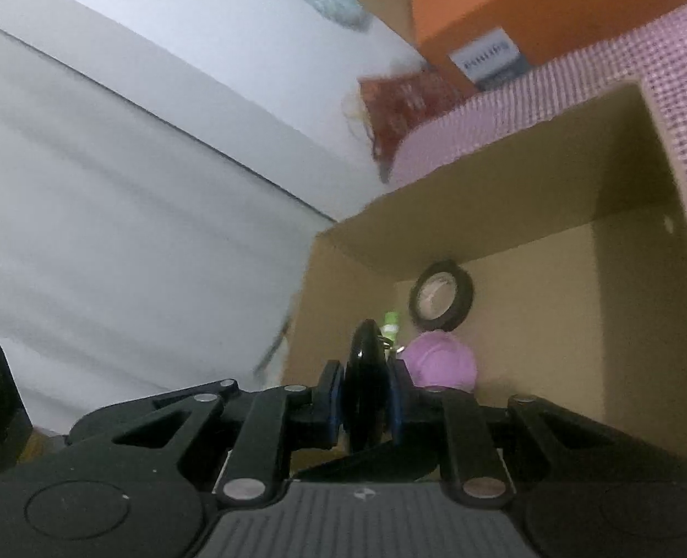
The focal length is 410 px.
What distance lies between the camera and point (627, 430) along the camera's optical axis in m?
0.198

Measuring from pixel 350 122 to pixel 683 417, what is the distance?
1.137m

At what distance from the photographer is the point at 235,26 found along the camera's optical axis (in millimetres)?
951

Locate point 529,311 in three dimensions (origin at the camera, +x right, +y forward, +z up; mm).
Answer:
(143, 296, -25)

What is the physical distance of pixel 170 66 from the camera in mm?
868

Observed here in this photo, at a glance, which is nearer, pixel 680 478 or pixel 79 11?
pixel 680 478

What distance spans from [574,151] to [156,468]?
259 millimetres

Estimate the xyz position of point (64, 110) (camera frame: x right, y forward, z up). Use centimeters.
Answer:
(-82.3, 92.4, 48.4)

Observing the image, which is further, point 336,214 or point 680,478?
point 336,214

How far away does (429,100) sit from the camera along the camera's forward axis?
983 mm

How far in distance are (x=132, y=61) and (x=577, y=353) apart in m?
1.126

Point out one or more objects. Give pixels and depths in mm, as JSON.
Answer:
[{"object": "tape roll", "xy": [442, 296], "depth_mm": 364}]

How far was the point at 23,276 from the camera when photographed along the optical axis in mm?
855

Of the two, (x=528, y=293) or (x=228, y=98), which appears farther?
(x=228, y=98)

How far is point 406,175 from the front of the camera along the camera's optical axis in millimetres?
513

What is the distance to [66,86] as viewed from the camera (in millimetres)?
915

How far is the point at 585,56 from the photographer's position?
32.4 cm

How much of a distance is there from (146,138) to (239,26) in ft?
1.397
